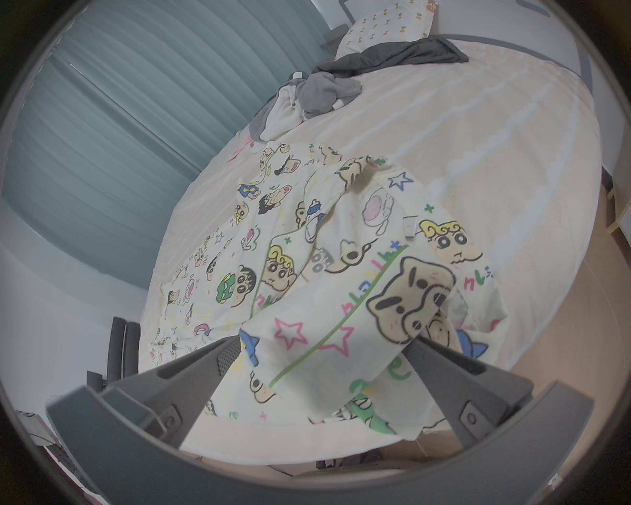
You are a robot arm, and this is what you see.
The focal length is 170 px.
depth check: pixel (204, 261) vs pixel (332, 165), which is farther

pixel (204, 261)

Looking at this photo, what's the depth of pixel (271, 335)? (in meters)

about 0.111 m

Please tell me the depth of pixel (197, 265) as seen from the camera. (in meters)

about 0.326 m

depth from camera for pixel (347, 164)
(in meters)

about 0.163 m

I want the one farther from the camera, pixel (411, 381) or pixel (447, 183).

pixel (447, 183)

What is the distance between pixel (411, 381) and pixel (271, 335), measured point to point? (in meters)

about 0.097 m

